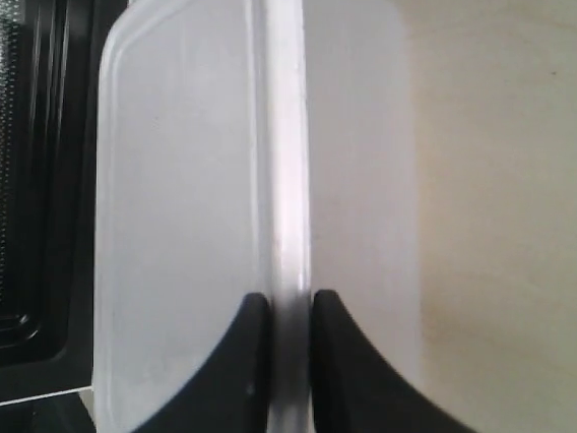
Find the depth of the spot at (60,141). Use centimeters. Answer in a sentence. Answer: The spot at (60,141) is at a depth of 32.7 cm.
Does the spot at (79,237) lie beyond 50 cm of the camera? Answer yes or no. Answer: no
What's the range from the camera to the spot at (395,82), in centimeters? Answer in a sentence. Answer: Along the camera's viewing axis, the spot at (395,82) is 17.7 cm out.
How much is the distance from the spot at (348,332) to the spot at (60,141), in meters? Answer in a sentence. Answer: The distance from the spot at (348,332) to the spot at (60,141) is 0.290 m.
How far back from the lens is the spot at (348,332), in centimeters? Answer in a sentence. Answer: The distance from the camera to the spot at (348,332) is 9.7 cm.
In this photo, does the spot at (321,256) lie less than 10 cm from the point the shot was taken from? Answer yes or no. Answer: no
